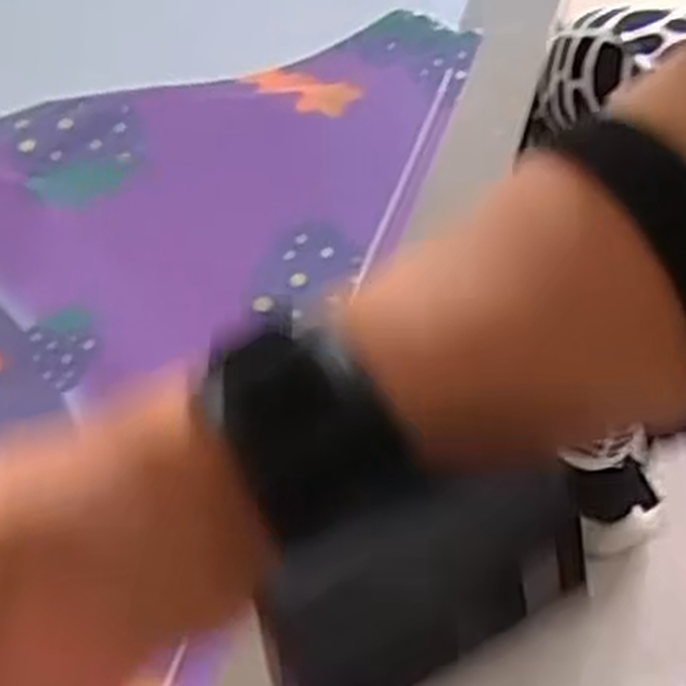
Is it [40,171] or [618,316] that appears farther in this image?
[40,171]

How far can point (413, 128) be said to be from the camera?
1.925ft

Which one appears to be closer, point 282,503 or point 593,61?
point 282,503

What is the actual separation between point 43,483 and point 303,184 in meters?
0.356

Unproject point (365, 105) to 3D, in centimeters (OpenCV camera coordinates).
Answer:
(1.3, -13.1, 59.1)

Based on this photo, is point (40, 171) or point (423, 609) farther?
point (40, 171)

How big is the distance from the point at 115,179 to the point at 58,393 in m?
0.129

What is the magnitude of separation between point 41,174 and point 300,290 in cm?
15.7

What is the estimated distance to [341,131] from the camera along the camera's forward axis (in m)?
0.585

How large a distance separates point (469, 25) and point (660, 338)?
41.1 centimetres

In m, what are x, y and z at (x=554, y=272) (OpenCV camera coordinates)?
(0.049, -0.016, 0.247)

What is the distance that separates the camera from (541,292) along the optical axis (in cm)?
24.7

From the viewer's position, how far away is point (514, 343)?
0.248 m

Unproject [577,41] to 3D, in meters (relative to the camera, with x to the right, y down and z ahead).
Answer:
(0.125, -0.161, 0.561)

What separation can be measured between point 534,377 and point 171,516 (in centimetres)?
8.5

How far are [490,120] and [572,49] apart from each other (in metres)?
0.059

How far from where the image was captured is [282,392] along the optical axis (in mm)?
242

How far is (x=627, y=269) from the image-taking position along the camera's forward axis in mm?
249

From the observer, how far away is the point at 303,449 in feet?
0.784

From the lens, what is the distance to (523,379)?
0.814 feet

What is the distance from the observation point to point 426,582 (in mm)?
233
